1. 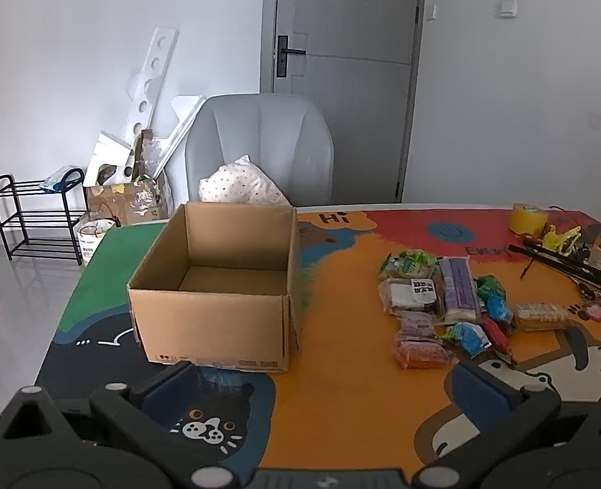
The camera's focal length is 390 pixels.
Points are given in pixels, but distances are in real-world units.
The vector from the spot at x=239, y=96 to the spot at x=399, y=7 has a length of 1.3 m.
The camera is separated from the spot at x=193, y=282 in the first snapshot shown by 0.5 m.
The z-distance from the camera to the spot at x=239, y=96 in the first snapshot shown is 1.2 m.
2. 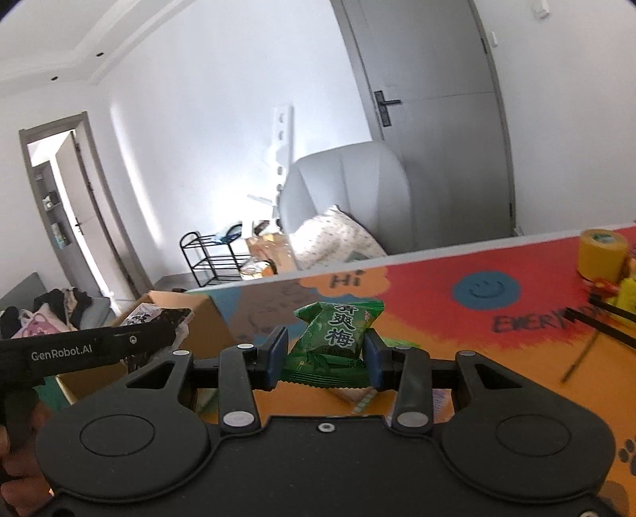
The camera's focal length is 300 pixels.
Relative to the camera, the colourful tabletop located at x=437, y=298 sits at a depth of 0.4 m.
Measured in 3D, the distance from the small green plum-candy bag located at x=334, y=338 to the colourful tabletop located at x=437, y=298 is 0.3 m.
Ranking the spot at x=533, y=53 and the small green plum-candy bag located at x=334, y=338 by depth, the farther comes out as the spot at x=533, y=53.
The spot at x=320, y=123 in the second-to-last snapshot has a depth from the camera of 1.2 m.
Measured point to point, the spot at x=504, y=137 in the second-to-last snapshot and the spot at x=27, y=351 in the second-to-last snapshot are 2.2 m apart.
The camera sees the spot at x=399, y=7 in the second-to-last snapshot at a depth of 1.9 m.
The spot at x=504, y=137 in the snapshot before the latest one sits 1.3 m from the camera.
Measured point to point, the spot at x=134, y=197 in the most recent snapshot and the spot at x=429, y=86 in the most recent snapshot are 2.7 m apart.
